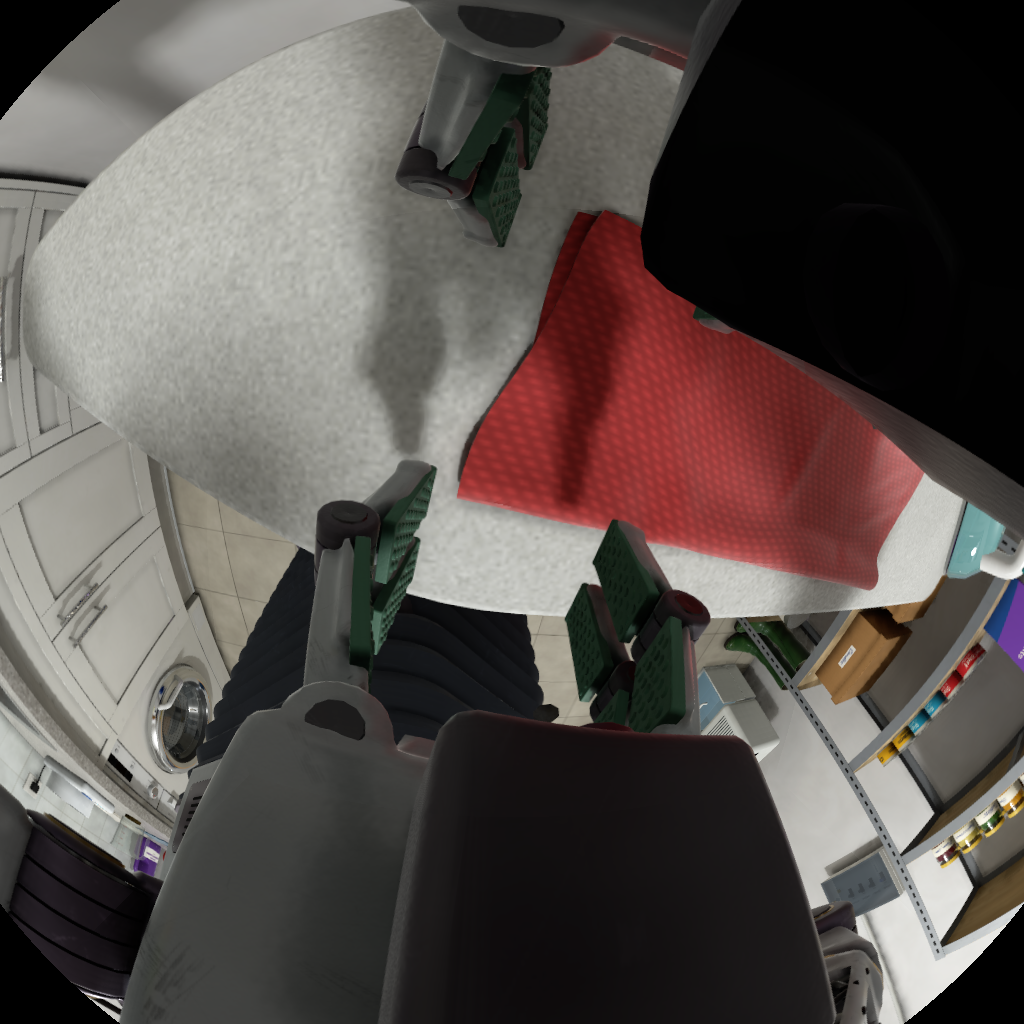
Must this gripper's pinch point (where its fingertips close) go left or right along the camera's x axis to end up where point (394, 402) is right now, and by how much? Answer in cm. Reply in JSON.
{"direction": "left", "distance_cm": 5.2}

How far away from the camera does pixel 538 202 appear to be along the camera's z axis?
0.132 m

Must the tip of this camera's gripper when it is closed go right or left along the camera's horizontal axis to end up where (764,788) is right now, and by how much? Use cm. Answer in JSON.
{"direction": "right", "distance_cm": 2.5}

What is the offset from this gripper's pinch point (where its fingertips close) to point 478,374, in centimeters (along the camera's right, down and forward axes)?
(-1.3, -8.3, 3.3)

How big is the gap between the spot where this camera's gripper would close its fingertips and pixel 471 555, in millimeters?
79

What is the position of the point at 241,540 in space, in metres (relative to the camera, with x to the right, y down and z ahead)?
(-0.946, 0.100, 1.130)

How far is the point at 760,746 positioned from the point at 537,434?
190.9 centimetres

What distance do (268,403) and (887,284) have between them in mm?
208

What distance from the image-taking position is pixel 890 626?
0.870 m

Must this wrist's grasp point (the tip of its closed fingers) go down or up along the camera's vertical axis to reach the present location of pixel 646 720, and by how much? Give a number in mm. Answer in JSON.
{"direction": "down", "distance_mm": 22}

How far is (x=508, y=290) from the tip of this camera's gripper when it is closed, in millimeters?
119

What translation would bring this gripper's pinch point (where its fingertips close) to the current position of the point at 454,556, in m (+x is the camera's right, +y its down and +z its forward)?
(-0.029, 0.003, 0.076)

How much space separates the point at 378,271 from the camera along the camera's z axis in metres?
0.140

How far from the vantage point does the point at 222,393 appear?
15.2 centimetres

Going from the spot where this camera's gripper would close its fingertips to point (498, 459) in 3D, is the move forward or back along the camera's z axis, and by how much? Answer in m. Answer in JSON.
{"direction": "forward", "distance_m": 0.044}

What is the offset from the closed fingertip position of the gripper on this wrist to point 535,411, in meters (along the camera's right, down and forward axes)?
(0.013, -0.067, 0.041)

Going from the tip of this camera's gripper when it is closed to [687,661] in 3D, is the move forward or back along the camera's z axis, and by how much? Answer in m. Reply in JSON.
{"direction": "back", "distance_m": 0.058}

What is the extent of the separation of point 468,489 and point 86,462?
1.116m

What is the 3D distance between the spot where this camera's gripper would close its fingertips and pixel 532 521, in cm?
7.4

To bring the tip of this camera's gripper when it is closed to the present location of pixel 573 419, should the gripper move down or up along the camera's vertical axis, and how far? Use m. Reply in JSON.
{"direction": "up", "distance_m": 0.065}
